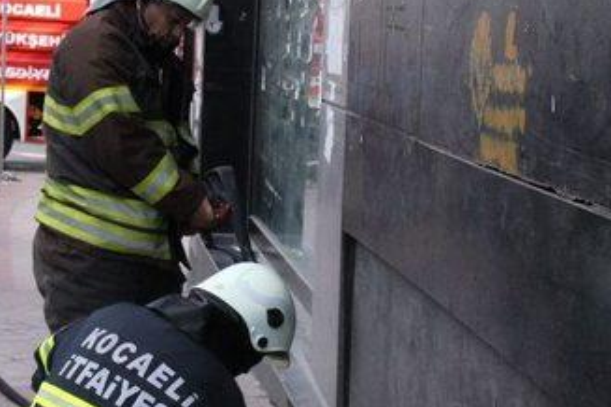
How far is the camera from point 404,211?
5069mm

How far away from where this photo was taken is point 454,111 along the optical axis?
4.55 meters

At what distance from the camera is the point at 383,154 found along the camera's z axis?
539 centimetres

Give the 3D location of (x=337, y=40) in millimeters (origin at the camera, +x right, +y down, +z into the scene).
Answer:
(124, -643, 6422)

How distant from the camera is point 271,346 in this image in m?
4.28

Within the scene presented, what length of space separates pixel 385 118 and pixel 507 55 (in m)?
1.38

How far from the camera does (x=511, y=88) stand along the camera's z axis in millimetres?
4019

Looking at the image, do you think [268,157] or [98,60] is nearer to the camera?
[98,60]

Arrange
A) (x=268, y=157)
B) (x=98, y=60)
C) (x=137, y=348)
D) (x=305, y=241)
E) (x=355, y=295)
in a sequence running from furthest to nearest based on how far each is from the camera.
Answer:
1. (x=268, y=157)
2. (x=305, y=241)
3. (x=355, y=295)
4. (x=98, y=60)
5. (x=137, y=348)

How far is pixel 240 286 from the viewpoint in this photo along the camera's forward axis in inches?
170

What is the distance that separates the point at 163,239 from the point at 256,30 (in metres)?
4.69

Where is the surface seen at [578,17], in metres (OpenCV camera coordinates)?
(0.59, -0.40, 3.55)

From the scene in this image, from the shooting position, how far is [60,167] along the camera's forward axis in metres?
5.20

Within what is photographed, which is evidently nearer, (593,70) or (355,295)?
(593,70)

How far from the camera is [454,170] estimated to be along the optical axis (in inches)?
177

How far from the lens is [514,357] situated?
387cm

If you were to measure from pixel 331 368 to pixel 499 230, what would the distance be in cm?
232

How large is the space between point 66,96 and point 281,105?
12.3 feet

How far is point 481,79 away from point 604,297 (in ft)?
3.69

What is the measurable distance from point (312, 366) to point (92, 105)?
85.0 inches

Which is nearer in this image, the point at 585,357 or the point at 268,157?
the point at 585,357

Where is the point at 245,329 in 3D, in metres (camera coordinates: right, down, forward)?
(-0.16, 0.33, 4.26)

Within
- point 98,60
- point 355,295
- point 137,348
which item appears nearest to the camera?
point 137,348
